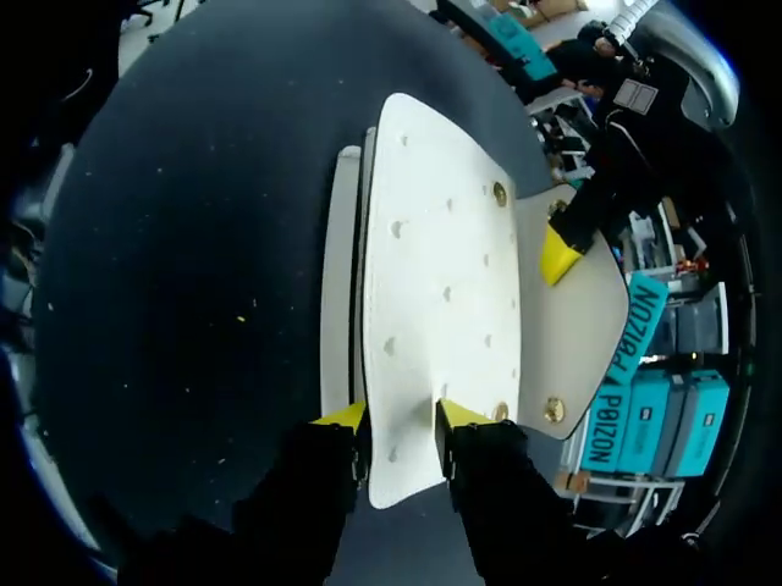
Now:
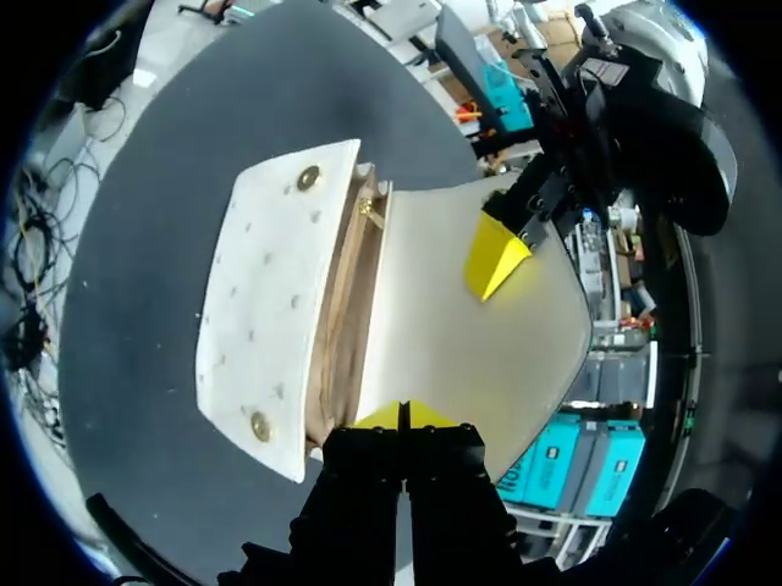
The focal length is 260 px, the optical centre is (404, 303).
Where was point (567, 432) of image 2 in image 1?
[657, 389]
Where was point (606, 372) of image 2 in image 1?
[682, 320]
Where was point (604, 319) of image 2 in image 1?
[659, 266]
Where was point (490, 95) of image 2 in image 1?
[508, 47]
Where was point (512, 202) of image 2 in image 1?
moved
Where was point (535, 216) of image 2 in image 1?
moved
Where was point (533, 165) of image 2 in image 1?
moved
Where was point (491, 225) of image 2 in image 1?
moved
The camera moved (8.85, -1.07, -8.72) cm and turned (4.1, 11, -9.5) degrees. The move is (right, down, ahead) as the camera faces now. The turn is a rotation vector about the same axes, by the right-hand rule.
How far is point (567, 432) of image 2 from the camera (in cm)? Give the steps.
Same point in image 1: (657, 389)
Lens distortion: too large to triangulate
Depth ≈ 70.5 cm
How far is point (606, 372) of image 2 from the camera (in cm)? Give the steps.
Same point in image 1: (682, 320)
Lens distortion: too large to triangulate
Depth ≈ 87.4 cm
